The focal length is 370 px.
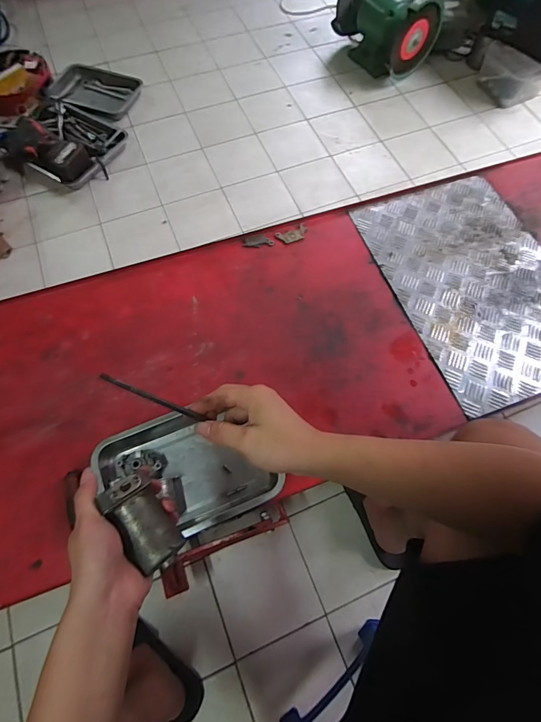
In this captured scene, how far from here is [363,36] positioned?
4.660ft

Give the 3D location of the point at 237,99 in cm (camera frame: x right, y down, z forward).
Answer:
(-12.1, -95.7, 136.4)

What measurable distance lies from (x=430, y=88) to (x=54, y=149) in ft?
4.497

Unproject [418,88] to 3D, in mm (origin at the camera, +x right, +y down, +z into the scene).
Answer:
(560, -1027, 1406)

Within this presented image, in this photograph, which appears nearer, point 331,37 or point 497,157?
point 497,157

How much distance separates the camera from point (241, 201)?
120.5 cm

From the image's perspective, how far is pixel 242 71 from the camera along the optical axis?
4.666 feet

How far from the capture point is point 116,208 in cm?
118.1

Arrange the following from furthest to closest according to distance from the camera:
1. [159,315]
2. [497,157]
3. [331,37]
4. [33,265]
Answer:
[331,37]
[497,157]
[33,265]
[159,315]

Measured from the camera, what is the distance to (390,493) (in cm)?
34.1

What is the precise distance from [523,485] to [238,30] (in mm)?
1959

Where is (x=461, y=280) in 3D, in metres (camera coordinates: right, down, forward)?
(0.443, -0.188, 0.865)

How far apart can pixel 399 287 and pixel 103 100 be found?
126.1 cm

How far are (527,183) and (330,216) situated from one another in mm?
540

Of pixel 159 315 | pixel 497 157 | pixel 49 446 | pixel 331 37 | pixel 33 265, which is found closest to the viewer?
pixel 49 446

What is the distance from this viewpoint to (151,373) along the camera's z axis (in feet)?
2.595

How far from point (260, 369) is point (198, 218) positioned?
2.064 feet

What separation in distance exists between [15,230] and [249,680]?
1351mm

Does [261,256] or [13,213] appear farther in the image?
[13,213]

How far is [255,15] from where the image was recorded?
158.0 cm

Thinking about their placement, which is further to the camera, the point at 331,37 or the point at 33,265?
the point at 331,37

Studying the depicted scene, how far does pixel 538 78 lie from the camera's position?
1300mm

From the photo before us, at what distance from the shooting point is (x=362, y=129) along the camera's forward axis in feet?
4.312
